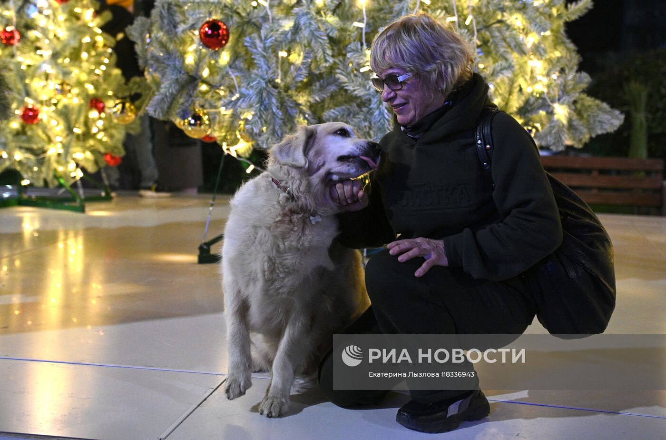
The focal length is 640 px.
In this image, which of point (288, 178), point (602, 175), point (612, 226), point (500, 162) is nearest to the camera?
point (500, 162)

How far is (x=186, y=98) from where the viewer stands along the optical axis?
11.6 feet

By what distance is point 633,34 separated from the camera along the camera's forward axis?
836cm

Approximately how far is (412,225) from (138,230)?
11.3 feet

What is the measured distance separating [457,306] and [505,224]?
251mm

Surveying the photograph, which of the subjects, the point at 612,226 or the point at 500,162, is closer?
the point at 500,162

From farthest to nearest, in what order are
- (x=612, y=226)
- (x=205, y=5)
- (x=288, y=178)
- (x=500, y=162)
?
(x=612, y=226)
(x=205, y=5)
(x=288, y=178)
(x=500, y=162)

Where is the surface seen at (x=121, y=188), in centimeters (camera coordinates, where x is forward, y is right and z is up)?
(767, -254, 37)

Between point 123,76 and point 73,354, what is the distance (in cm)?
450

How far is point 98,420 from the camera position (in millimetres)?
1699

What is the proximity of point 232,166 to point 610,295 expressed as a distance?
6.69 m

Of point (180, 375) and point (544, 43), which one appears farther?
point (544, 43)

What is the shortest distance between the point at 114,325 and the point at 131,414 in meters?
0.90

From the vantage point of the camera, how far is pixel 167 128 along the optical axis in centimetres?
726

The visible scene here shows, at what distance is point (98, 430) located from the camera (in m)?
1.63

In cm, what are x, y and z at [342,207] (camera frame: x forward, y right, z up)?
(193, 3, 4)

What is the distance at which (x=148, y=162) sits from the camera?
6.88 meters

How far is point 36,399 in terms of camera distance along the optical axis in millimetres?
1821

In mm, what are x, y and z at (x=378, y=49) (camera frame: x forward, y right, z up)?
(1804, 128, 482)

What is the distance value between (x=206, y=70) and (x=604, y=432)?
2696mm

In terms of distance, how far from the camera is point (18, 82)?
17.1 ft

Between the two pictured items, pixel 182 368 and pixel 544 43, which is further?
pixel 544 43

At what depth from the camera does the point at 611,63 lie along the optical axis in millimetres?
8258
